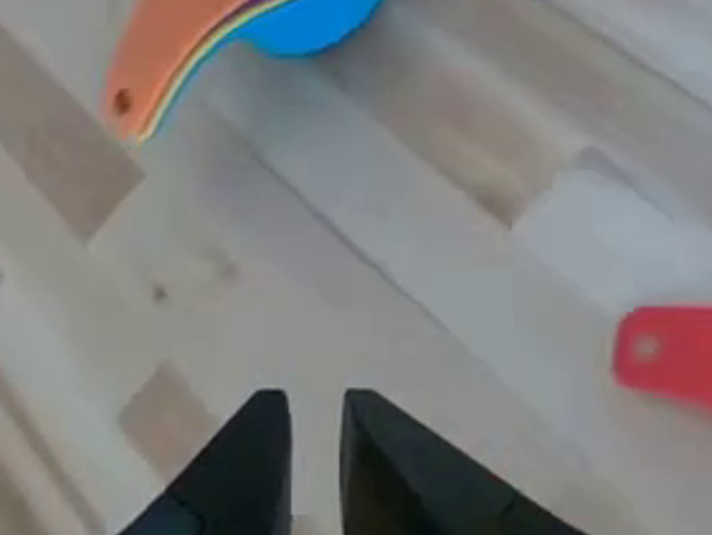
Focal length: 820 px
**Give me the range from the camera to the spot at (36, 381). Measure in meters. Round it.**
Roughly 0.38 m.

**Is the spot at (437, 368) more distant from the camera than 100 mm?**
Yes.

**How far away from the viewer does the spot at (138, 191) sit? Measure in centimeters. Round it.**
Roughly 39 cm.

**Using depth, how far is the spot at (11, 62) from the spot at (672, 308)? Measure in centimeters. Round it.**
Roughly 35 cm.

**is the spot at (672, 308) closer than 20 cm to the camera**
No.

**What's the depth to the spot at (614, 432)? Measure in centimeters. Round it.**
Roughly 30 cm.

